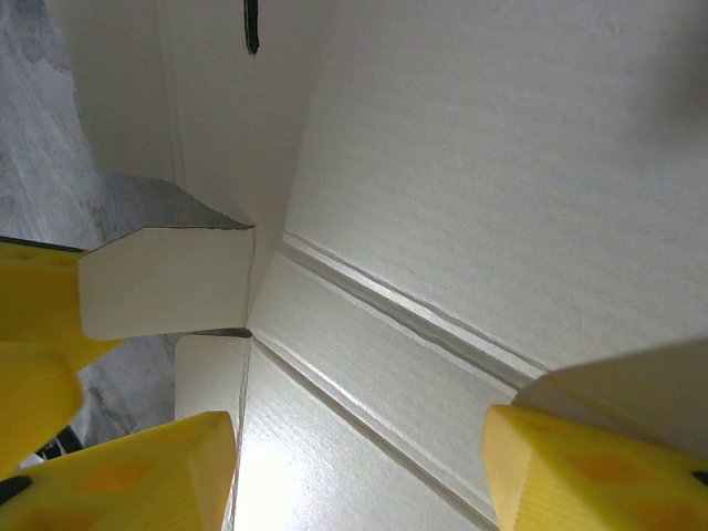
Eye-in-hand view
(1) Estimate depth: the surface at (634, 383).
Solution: Somewhere near 76mm.
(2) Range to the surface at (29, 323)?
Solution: Close to 129mm.
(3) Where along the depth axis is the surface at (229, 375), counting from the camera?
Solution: 171mm, roughly.
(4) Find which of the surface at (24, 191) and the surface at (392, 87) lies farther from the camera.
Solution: Farther: the surface at (24, 191)
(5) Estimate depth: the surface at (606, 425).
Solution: I'd say 80mm.
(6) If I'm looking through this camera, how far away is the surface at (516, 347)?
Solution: I'd estimate 89mm.
